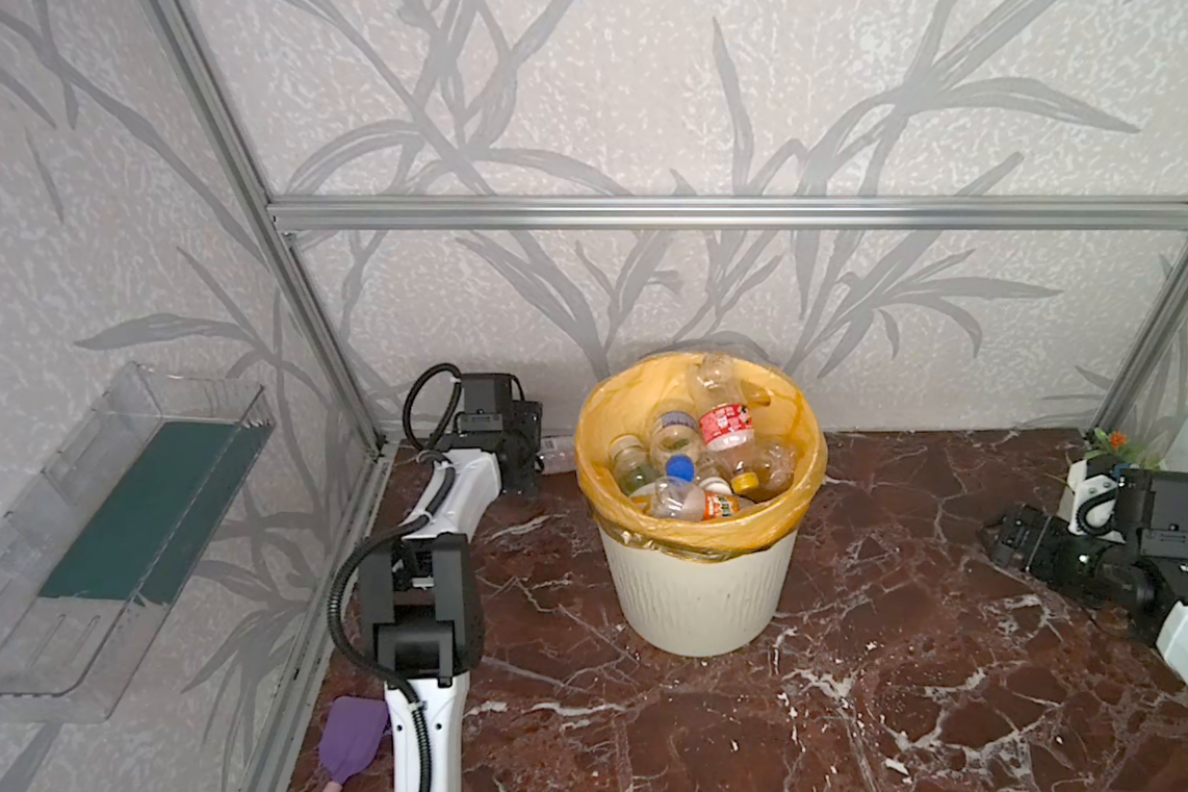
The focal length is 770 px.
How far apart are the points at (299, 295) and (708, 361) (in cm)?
57.7
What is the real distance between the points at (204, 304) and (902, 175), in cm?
84.1
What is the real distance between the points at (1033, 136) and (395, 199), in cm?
78.4
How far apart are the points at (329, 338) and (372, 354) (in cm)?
6.9
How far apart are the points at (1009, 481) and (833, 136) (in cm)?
57.8
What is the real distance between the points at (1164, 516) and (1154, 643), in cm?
11.2
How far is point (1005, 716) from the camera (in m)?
0.933
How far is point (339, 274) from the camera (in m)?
1.040
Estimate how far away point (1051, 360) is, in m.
1.172
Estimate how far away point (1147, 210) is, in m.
0.961
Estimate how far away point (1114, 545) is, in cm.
70.6
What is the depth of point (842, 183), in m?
0.959
